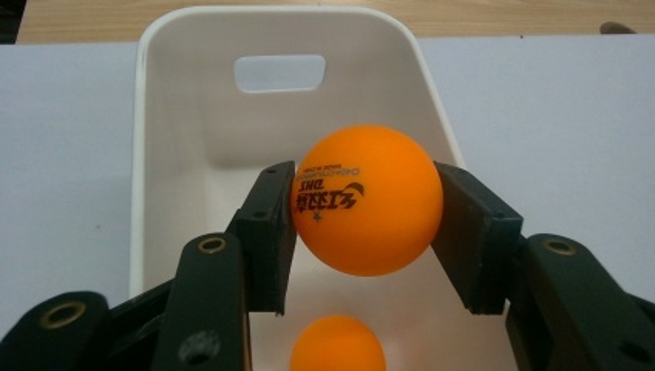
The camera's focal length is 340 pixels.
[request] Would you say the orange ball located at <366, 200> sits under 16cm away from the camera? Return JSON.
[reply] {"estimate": true}
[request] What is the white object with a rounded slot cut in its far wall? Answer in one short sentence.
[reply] It is an open white plastic bin with a handle hole.
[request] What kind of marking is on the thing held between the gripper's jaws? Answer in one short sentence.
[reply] It has dark printed lettering and a logo, including the letters DHS.
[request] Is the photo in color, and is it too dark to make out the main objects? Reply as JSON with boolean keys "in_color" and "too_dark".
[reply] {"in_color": true, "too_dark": false}
